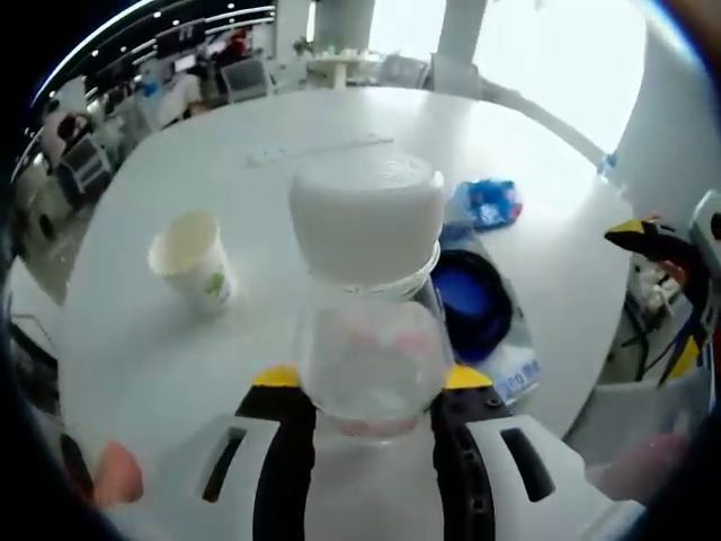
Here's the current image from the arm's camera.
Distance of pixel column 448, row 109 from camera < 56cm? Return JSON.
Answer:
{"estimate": false}
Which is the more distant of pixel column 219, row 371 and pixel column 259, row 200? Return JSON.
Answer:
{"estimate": "pixel column 259, row 200"}
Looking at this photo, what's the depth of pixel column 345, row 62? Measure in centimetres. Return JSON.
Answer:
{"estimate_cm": 237.4}
